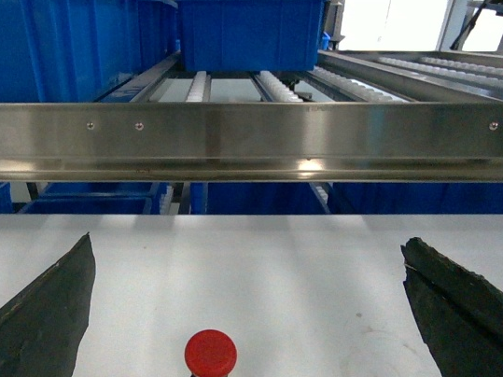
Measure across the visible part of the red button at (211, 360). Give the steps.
Actual size ≈ 3.7 cm
Edges: (185, 360), (236, 360)
Apparent size = 236 - 185 = 51 px
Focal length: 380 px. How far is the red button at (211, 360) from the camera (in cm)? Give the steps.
Depth = focal length * actual size / apparent size = 380 * 3.7 / 51 = 27.6 cm
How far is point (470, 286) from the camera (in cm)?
7.9
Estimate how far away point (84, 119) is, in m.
0.40
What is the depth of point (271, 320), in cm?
38.3
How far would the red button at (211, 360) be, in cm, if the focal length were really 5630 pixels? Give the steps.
Depth = focal length * actual size / apparent size = 5630 * 3.7 / 51 = 408.5 cm
